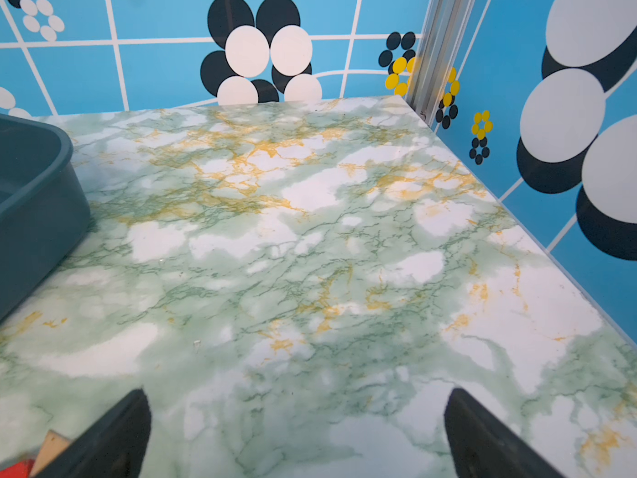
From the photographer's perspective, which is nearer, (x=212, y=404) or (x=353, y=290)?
(x=212, y=404)

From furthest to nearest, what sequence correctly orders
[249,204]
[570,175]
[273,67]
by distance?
[273,67], [570,175], [249,204]

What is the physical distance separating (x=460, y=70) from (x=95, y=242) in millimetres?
466

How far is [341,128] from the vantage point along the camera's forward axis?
384mm

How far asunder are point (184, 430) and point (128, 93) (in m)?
0.38

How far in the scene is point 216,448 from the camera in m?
0.15

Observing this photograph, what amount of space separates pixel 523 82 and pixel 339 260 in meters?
0.28

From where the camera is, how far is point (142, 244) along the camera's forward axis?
8.99 inches

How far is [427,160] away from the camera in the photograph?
353 millimetres

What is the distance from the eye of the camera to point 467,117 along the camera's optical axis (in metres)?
0.42

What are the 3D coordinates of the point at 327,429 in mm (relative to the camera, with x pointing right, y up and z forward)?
(4, -94, 166)

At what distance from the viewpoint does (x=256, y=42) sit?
377mm

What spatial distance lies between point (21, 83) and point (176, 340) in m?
0.38

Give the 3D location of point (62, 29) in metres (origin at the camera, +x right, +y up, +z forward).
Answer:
(-0.284, 0.216, 0.305)

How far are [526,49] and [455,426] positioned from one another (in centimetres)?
38.2

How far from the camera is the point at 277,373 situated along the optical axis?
181 mm

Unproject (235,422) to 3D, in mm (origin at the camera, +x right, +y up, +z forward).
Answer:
(-45, -91, 161)

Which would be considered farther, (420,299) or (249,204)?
(249,204)

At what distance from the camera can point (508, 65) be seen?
36.0 centimetres

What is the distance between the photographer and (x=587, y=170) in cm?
29.8

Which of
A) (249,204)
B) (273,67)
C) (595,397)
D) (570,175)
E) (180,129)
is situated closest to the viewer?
(595,397)

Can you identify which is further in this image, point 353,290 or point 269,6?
point 269,6

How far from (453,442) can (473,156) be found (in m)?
0.40
